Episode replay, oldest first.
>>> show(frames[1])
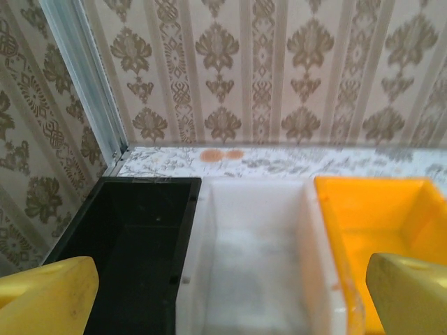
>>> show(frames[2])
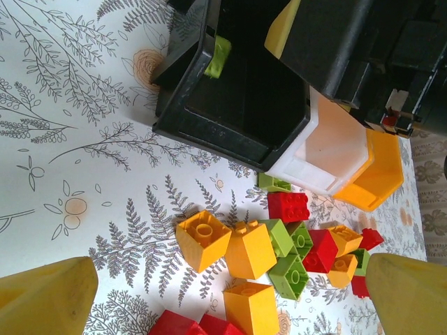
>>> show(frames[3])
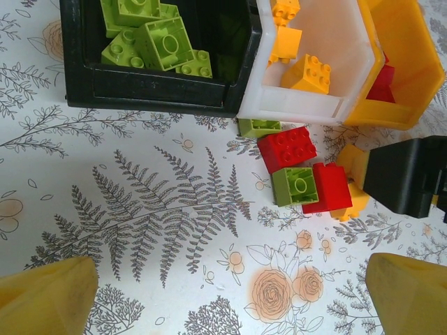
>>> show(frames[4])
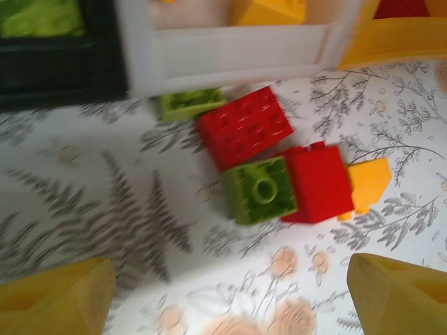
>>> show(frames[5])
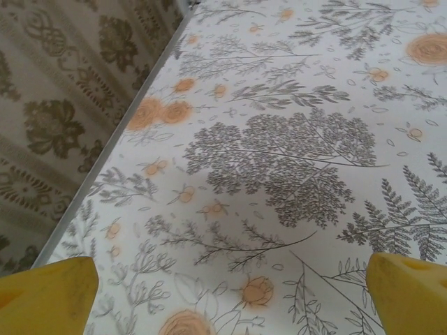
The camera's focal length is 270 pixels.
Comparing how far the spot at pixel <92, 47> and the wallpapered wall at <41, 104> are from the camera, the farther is the spot at pixel <92, 47>.
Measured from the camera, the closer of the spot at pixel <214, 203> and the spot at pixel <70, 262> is the spot at pixel <70, 262>.
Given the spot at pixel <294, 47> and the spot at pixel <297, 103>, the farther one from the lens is the spot at pixel <294, 47>.
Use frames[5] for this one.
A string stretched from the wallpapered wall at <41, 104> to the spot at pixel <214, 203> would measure 21.2 cm.
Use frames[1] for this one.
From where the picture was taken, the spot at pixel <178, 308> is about 19.7 cm away.
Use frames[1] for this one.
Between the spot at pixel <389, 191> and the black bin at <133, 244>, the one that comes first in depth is the spot at pixel <389, 191>.
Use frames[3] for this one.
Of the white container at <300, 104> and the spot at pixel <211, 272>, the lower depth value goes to the spot at pixel <211, 272>.
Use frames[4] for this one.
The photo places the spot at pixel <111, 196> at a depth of 14.1 cm.
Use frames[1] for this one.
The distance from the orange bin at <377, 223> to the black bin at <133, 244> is 29.4 cm.
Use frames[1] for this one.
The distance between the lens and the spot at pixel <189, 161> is 46.1 cm.
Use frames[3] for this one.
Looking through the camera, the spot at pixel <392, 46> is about 33.6 cm away.
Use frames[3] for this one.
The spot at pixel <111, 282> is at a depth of 17.5 cm.
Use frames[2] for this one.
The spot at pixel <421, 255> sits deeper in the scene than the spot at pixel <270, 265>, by 38.8 cm.
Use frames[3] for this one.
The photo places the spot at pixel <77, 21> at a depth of 14.3 cm.
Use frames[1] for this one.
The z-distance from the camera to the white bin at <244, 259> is 31.0 cm.
